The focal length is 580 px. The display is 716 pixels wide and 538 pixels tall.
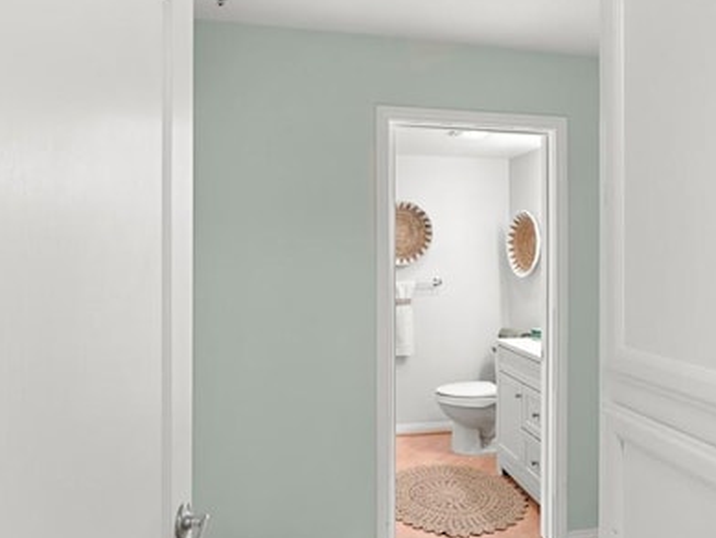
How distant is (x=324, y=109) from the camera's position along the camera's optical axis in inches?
107

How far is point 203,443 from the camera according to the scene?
266 centimetres

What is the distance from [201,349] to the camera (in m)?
2.64

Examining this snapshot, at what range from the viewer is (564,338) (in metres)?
2.90

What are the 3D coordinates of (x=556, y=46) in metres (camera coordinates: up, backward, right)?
(1.10, -2.78, 0.99)

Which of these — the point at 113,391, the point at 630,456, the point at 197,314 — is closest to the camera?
the point at 113,391

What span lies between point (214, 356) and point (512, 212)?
3.17m

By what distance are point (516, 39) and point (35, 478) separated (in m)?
2.72

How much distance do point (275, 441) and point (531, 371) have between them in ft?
5.21

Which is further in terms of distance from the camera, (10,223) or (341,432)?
(341,432)

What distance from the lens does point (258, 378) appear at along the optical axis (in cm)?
270

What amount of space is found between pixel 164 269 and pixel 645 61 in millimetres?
890

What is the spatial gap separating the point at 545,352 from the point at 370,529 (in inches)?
47.9

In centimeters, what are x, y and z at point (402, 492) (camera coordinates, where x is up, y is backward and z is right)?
(-136, -359, 28)

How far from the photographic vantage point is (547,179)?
2.92 m

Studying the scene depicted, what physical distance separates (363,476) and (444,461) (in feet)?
5.13

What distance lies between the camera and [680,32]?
88 centimetres

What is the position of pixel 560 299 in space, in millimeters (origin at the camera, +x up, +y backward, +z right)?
(-153, -2885, 1029)

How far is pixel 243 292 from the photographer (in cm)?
268

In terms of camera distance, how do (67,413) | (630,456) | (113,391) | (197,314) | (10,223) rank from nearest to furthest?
(10,223)
(67,413)
(113,391)
(630,456)
(197,314)

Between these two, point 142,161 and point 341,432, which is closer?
point 142,161

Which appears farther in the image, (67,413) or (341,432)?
(341,432)

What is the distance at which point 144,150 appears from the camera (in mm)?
844
